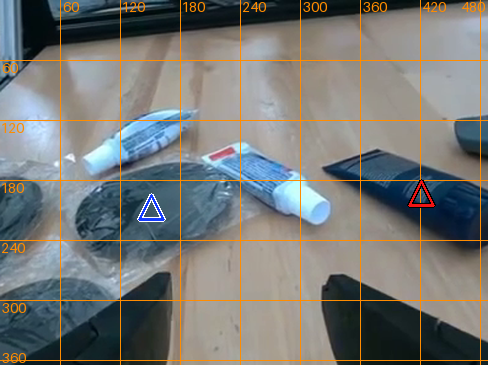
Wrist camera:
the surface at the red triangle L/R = right
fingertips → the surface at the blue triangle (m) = 0.145
